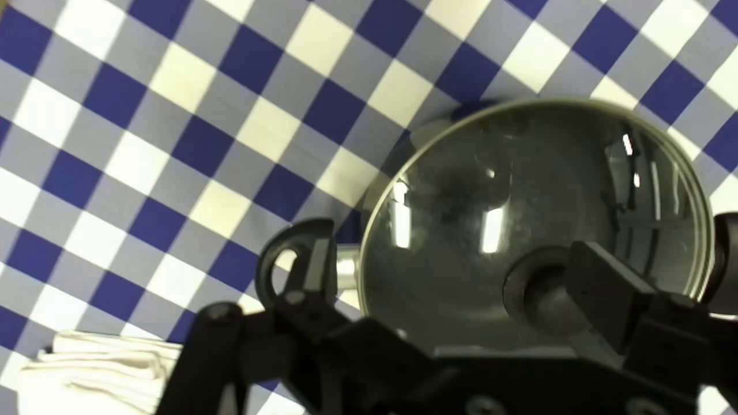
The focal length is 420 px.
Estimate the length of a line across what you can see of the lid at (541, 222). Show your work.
Actual size ≈ 23.1 cm
Edge pixels: (362, 244), (706, 203)
Size in the image = √((706 - 362)² + (244 - 203)²) = 346 px
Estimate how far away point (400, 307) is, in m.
0.40
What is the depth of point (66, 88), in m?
0.35
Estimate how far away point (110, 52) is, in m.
0.35
